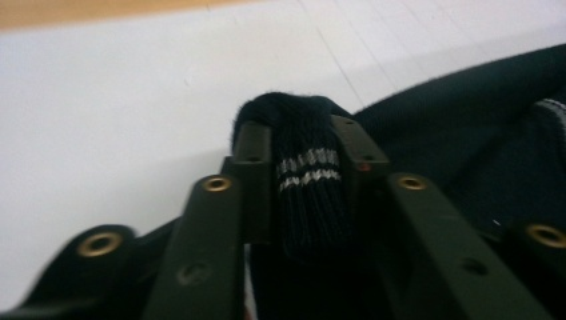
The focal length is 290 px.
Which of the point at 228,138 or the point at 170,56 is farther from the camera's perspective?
the point at 170,56

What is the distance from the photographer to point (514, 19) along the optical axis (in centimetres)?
25.6

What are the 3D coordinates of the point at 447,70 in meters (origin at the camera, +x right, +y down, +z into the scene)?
(0.124, -0.068, 0.217)

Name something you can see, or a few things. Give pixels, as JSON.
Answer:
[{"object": "knit", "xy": [307, 174]}]

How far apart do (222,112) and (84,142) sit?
8.1 cm

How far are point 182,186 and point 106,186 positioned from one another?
4.0 centimetres

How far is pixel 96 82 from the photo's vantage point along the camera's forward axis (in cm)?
19.1

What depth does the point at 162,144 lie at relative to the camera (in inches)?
6.67

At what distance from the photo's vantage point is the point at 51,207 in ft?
0.48

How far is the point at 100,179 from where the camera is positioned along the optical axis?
0.16 meters

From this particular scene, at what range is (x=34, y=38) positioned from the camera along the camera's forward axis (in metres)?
0.21

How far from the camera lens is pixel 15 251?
13.5cm

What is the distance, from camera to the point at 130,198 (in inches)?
5.96

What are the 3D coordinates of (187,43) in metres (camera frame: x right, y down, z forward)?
(-0.072, -0.088, 0.216)

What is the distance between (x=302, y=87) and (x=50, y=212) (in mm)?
161

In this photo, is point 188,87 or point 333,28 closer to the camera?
point 188,87

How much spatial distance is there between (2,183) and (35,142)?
0.03 metres

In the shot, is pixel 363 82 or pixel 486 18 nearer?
pixel 363 82
